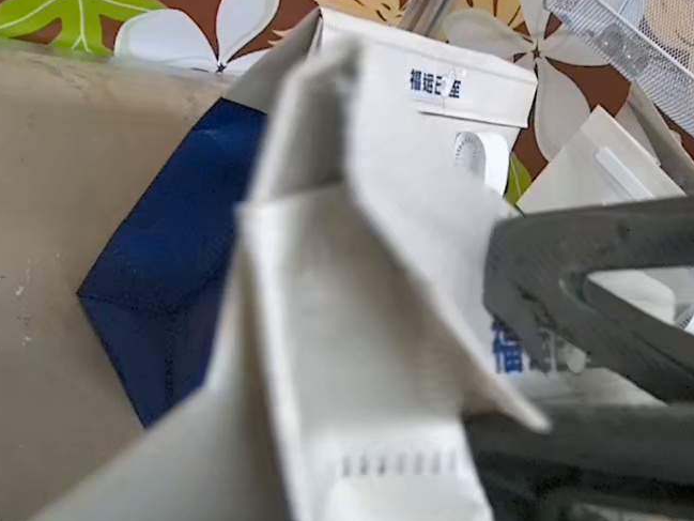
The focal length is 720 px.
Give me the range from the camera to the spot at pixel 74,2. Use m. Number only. 0.719
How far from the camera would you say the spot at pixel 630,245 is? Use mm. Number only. 109
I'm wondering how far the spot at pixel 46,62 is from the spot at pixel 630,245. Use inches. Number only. 25.9
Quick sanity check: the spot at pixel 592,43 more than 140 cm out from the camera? No.
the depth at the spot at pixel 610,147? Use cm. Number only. 45.3
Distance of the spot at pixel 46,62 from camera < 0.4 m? No.
